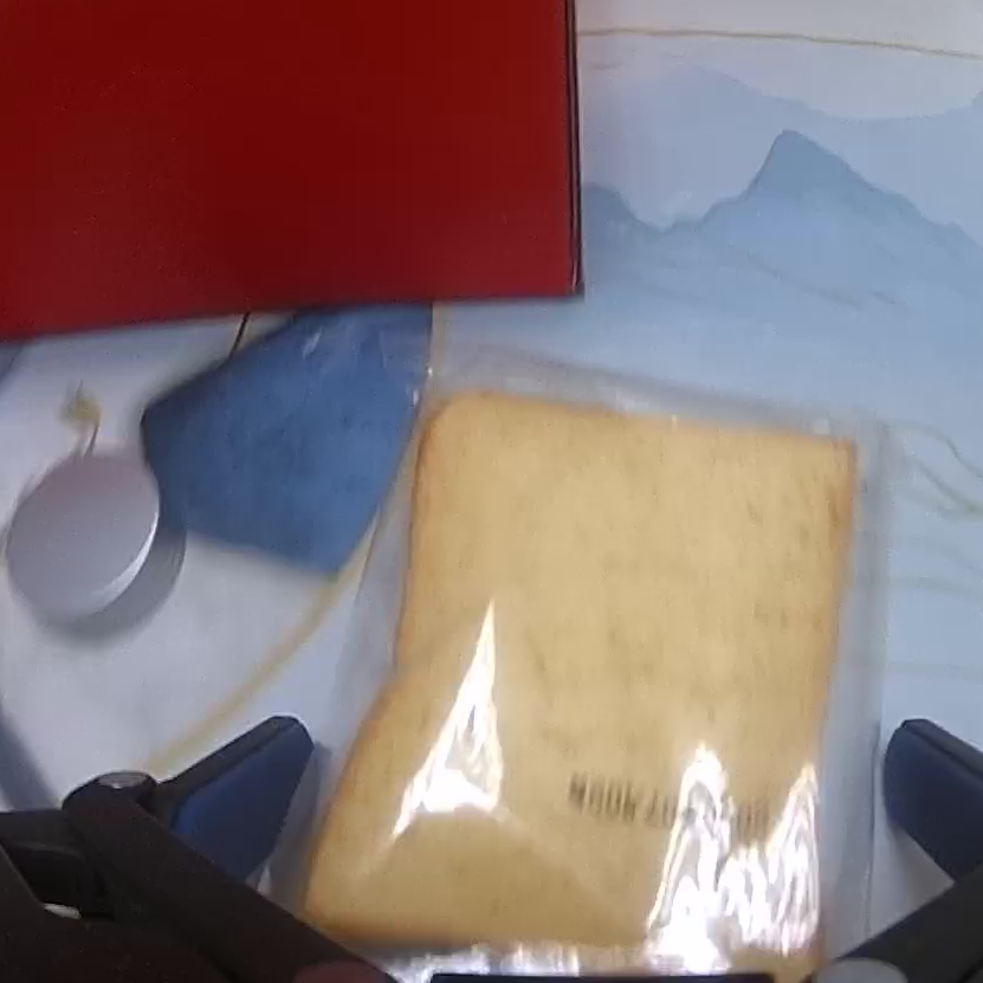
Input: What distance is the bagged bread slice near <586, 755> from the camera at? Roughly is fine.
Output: 12cm
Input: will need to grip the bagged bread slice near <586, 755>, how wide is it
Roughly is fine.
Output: 7cm
